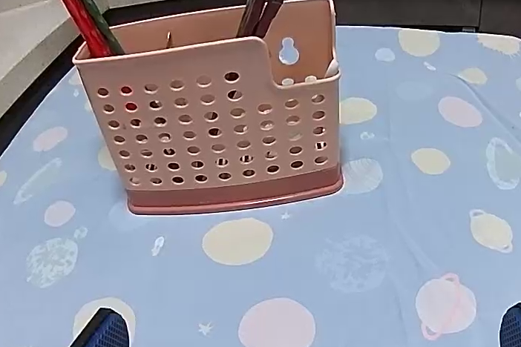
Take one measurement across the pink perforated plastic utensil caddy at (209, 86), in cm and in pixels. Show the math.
Real span ≈ 15.9 cm
Edges: (201, 11), (223, 210)
Apparent span = √((223 − 201)² + (210 − 11)²) = 200 px
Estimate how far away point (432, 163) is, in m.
0.39
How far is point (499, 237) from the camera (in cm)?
32.9
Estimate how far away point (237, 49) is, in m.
0.28
